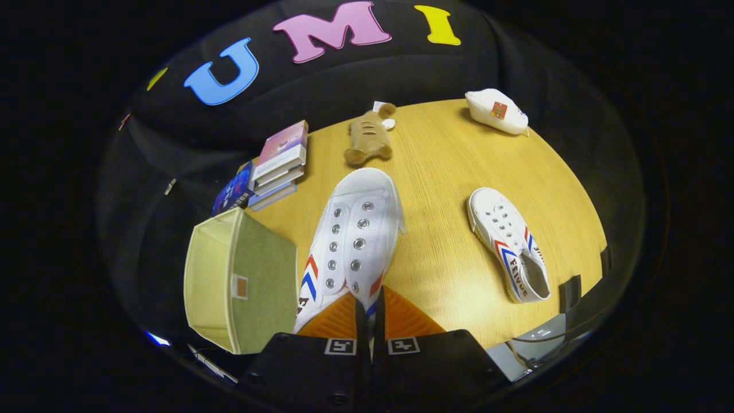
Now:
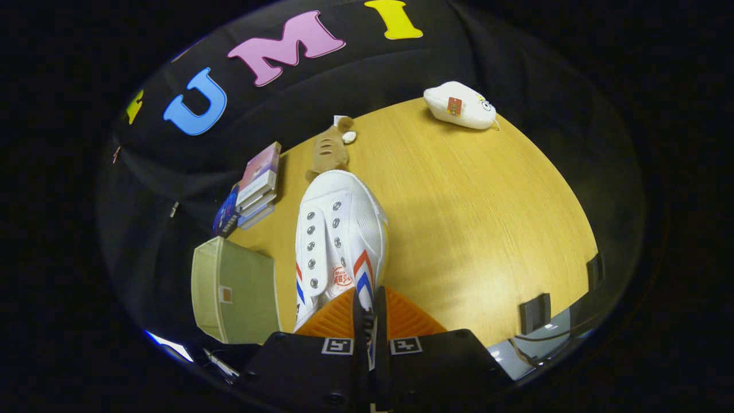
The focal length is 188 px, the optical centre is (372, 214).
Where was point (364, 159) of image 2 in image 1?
[406, 145]
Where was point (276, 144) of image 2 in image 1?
[304, 123]
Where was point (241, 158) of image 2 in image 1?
[259, 133]
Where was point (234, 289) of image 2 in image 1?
[251, 278]
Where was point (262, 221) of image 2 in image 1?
[281, 201]
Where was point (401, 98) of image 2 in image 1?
[439, 97]
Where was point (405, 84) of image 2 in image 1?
[438, 85]
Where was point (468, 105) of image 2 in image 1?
[508, 111]
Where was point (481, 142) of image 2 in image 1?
[514, 146]
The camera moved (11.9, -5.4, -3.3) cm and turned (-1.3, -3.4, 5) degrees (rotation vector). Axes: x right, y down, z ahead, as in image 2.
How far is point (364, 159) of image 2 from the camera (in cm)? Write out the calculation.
Same point in image 1: (406, 145)
Lens distortion: too large to triangulate
Estimated depth: about 48.5 cm
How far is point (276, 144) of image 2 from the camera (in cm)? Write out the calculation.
Same point in image 1: (304, 123)
Lens distortion: too large to triangulate
Estimated depth: about 57.5 cm
